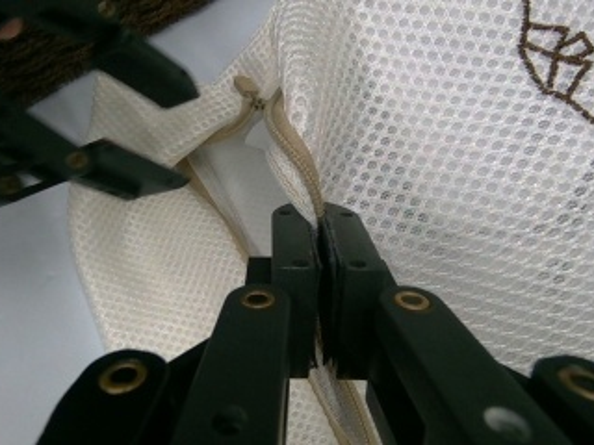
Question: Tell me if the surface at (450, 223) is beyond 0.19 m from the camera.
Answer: No

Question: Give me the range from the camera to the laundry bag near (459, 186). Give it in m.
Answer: Around 0.146 m

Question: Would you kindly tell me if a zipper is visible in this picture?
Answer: Yes, it is.

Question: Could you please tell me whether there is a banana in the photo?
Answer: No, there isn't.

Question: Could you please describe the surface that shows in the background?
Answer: A plain, pale greyish surface.

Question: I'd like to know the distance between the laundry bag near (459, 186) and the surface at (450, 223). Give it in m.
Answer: Around 0.014 m

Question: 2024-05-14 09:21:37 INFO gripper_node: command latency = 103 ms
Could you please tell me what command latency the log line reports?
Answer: The log line reports a command latency of 103 ms.

